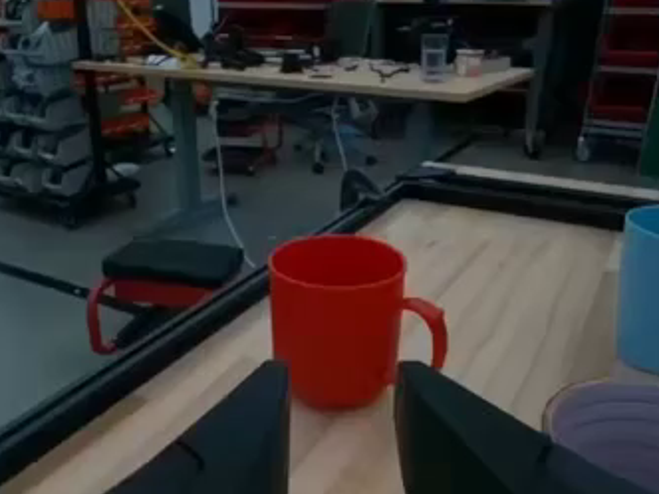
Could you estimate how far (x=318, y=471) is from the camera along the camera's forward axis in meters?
0.35

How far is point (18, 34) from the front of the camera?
268.8 cm

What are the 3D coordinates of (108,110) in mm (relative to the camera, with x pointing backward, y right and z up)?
(-3168, -1099, 674)

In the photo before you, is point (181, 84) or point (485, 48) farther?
point (485, 48)

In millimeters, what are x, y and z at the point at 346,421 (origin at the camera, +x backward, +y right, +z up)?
(-392, 10, -108)

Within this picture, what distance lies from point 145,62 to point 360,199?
2.05m

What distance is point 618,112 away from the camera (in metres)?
3.75

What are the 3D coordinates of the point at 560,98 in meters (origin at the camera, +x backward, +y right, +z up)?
(-3.922, 1.359, 0.872)

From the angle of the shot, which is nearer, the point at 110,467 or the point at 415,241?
the point at 110,467

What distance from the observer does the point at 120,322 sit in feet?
6.42

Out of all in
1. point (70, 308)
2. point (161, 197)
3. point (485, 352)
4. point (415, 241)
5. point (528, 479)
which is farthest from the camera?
point (161, 197)

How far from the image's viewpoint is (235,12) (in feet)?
14.10

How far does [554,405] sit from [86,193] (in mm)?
2914

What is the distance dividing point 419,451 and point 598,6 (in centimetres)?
411.5

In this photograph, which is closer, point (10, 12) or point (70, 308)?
point (70, 308)

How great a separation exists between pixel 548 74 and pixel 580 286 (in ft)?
11.31

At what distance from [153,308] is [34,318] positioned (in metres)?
0.56

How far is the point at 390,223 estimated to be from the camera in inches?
28.50

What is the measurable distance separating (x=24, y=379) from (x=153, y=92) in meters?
2.37

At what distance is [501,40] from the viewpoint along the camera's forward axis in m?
3.75

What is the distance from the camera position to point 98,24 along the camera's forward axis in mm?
2798

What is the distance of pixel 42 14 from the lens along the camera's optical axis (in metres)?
2.63

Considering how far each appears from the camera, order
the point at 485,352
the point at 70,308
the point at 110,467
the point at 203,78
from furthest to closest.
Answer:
the point at 203,78, the point at 70,308, the point at 485,352, the point at 110,467
